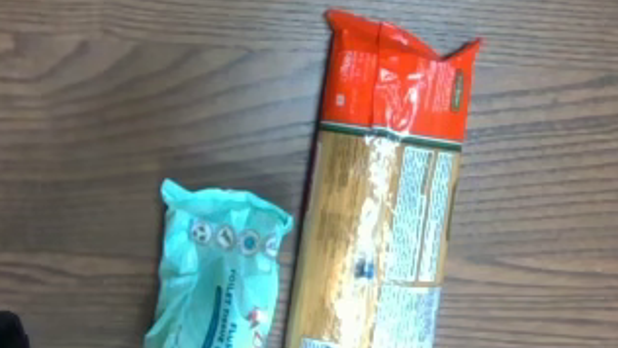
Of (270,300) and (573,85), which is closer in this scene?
(270,300)

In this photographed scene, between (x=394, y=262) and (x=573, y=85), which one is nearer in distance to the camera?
(x=394, y=262)

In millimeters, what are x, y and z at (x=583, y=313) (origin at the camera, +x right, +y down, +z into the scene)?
(178, 90, 405)

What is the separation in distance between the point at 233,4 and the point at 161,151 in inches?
3.77

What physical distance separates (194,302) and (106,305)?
0.194ft

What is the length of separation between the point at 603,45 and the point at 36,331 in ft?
1.263

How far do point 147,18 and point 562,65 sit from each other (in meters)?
0.257

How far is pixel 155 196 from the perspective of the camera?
1.242 feet

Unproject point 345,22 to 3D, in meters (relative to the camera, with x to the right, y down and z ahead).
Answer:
(0.022, -0.090, 0.369)

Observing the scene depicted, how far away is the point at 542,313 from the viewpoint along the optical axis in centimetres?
40.3

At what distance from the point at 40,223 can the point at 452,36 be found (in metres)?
0.267

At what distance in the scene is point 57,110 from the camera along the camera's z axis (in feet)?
1.217

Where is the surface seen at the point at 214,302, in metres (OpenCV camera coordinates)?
(-0.051, 0.069, 0.357)

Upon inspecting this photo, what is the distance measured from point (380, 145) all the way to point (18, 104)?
206 millimetres

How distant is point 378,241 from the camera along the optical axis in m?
0.354

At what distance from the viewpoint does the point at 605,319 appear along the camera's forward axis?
15.99 inches

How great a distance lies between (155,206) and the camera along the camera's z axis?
1.243 feet

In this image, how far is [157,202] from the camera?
37.9cm

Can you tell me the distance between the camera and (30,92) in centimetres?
36.9

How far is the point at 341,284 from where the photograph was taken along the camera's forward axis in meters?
0.358

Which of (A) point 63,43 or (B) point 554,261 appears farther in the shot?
(B) point 554,261
